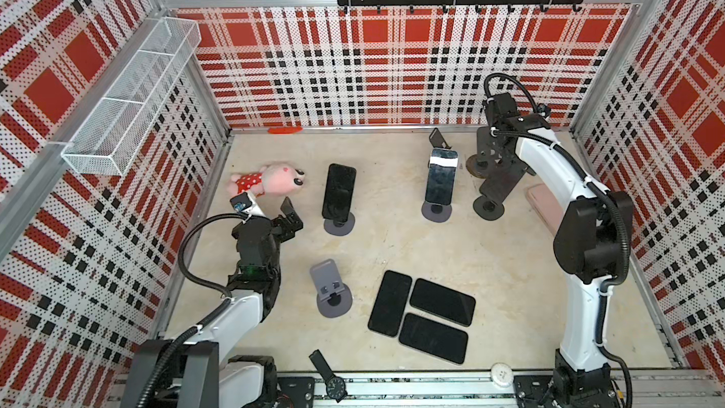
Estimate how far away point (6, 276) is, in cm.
55.8
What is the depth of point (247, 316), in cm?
58.7
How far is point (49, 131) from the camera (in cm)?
63.0
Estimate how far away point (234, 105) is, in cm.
120.3
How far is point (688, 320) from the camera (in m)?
0.83
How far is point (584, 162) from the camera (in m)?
1.21
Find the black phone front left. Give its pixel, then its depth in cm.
(393, 292), 88.3 cm
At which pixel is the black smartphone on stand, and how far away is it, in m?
(446, 342), 0.819 m
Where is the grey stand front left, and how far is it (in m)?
(334, 300), 0.874 m
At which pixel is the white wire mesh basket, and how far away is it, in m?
(107, 142), 0.693 m
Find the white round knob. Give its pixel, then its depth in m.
(502, 375), 0.766 m
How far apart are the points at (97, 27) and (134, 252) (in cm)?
48.1
